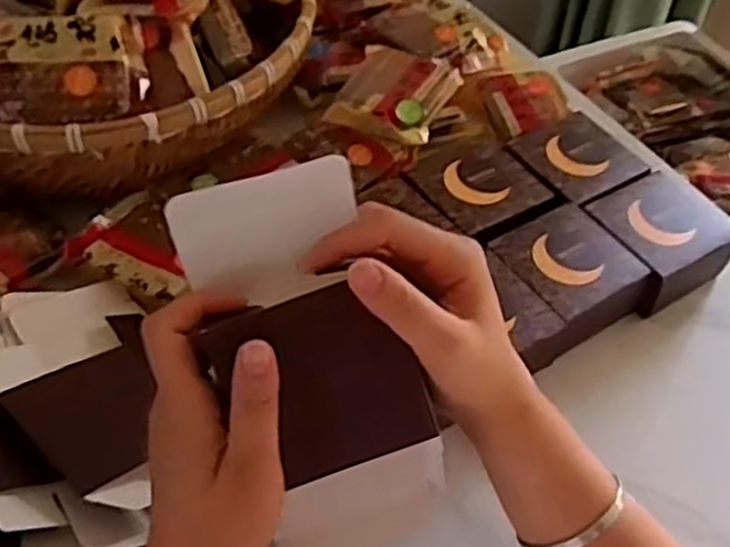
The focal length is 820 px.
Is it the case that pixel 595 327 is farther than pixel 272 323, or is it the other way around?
pixel 595 327

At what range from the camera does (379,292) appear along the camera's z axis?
353 mm

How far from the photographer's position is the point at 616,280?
0.561m

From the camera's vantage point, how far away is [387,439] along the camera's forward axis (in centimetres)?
38.0

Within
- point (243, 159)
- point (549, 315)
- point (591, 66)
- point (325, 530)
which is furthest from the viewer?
point (591, 66)

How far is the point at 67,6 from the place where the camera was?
0.599 m

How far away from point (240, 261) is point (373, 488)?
0.154 m

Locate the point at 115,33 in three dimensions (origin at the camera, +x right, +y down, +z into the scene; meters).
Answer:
(-0.164, -0.156, 0.564)

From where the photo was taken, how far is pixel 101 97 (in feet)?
1.831

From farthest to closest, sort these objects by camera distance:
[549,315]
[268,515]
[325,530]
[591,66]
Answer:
1. [591,66]
2. [549,315]
3. [325,530]
4. [268,515]

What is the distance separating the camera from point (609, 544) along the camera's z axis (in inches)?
15.57

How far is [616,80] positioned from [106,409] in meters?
0.700

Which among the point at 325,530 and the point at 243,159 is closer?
the point at 325,530

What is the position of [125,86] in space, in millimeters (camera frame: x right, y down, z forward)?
(-158, -122, 564)

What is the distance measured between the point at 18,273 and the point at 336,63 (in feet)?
1.063

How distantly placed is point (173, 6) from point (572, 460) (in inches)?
15.96

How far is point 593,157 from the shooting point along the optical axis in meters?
0.648

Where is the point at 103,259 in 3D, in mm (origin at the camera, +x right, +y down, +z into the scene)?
(-178, -8, 570)

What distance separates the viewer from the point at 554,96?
718 mm

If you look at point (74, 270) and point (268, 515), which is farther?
point (74, 270)

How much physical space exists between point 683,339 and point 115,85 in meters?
0.436

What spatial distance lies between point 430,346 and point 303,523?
0.138 m

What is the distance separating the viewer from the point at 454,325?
36.5 cm
